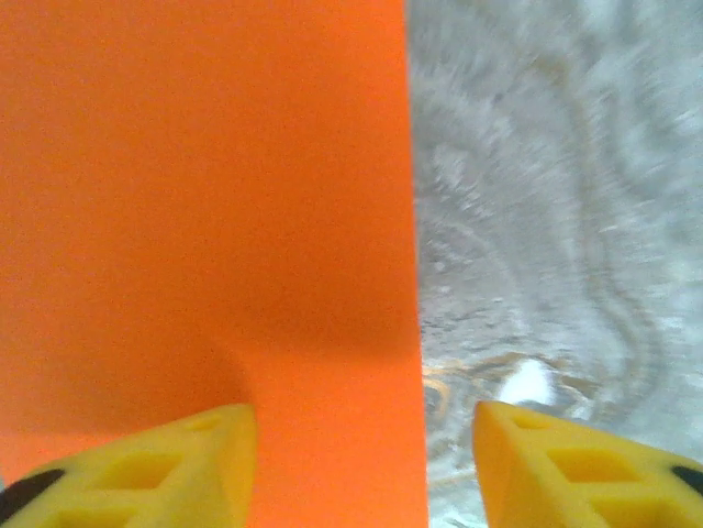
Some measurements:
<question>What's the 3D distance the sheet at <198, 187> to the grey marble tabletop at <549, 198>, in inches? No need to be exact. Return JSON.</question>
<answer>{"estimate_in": 3}</answer>
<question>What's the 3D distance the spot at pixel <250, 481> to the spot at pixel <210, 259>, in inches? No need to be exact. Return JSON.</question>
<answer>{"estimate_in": 2}</answer>
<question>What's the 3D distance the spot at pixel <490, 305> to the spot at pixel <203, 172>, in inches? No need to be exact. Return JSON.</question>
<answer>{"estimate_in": 3}</answer>
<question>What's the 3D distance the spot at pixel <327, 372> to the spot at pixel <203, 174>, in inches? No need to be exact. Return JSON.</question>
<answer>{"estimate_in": 2}</answer>
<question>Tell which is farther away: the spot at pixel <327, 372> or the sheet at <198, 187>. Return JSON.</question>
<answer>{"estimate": "spot at pixel <327, 372>"}</answer>
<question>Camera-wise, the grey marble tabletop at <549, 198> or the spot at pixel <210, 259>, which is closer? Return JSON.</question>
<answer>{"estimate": "spot at pixel <210, 259>"}</answer>
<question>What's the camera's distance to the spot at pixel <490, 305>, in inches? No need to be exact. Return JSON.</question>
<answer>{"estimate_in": 5}</answer>
